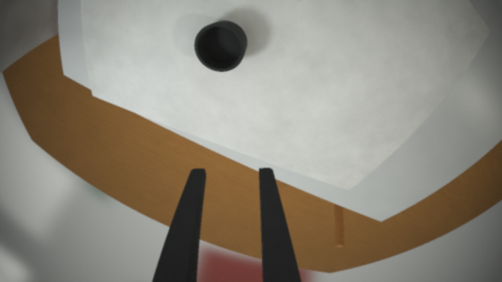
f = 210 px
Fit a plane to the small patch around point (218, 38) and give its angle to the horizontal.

0 deg

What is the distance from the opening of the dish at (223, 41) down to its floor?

1.9 cm

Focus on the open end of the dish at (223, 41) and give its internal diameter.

4.6 cm

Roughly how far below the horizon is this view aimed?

44 deg

